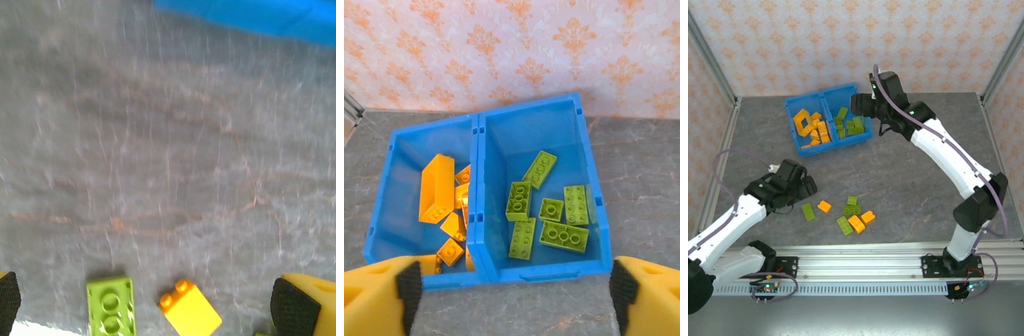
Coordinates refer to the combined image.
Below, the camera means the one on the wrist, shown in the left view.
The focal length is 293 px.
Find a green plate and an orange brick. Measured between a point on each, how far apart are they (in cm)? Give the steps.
Green plate: at (110, 312), depth ~ 20.2 cm
Orange brick: at (190, 312), depth ~ 21.6 cm
Difference across the image ~ 5.8 cm
Depth difference = 21.6 - 20.2 = 1.4 cm
Straight-line distance = sqrt(difference across the image**2 + depth difference**2) = sqrt(5.8**2 + 1.4**2) = 6.0 cm
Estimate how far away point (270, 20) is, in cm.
21.9
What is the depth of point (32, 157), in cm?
20.5
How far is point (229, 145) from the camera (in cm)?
24.9
